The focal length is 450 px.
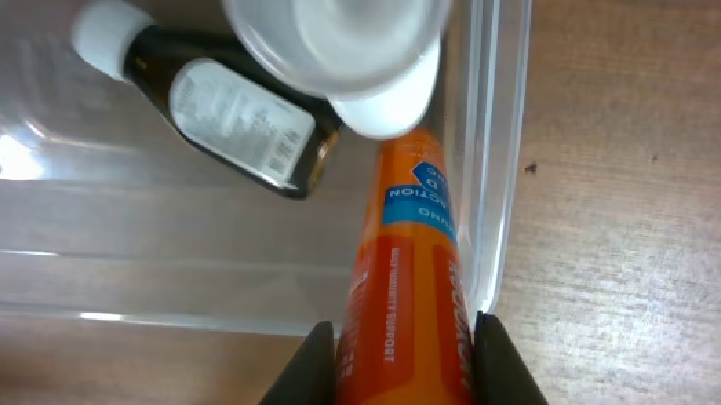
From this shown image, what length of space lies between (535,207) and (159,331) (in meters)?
0.23

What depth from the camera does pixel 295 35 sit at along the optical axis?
0.07 metres

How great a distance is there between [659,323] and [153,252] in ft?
0.90

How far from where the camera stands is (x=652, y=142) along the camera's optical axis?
0.19 m

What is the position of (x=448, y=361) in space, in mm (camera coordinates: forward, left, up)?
(75, -15, -26)

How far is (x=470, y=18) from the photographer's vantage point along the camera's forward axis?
0.613ft

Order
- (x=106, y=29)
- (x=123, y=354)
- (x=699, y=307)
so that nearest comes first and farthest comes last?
(x=106, y=29) < (x=699, y=307) < (x=123, y=354)

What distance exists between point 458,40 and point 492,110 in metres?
0.04

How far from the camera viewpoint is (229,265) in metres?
0.25

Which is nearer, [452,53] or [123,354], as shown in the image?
[452,53]

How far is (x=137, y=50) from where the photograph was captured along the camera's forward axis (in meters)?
0.18

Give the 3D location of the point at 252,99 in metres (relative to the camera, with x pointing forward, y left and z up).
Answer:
(0.177, 0.042, 0.041)

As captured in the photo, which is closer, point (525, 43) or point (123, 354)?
point (525, 43)

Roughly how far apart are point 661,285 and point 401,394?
0.688 ft

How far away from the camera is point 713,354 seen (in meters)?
0.23

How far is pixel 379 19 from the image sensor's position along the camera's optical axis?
0.08 metres

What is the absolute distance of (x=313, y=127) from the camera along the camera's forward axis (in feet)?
0.59

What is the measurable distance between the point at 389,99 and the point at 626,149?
0.15m

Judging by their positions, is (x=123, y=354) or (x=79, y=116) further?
(x=123, y=354)

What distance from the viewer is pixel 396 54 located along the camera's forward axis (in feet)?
0.27

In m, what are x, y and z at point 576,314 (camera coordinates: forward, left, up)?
(0.231, -0.114, -0.059)

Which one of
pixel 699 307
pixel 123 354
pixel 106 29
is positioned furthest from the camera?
pixel 123 354

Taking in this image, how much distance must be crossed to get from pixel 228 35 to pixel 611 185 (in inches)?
7.53
